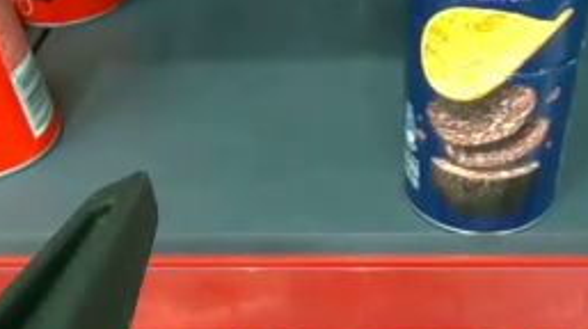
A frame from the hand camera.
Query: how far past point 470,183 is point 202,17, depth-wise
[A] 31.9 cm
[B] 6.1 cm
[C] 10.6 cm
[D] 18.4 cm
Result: [D]
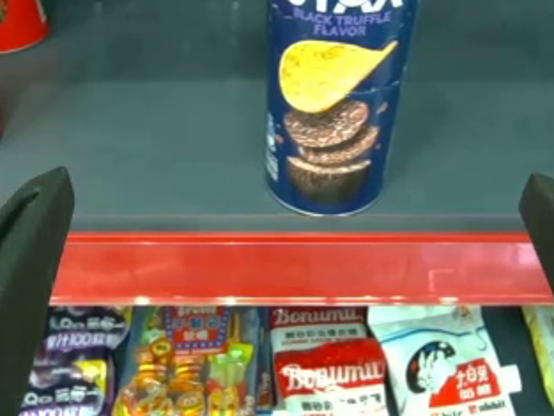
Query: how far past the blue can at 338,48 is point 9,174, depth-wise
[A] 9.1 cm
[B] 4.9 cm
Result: [A]
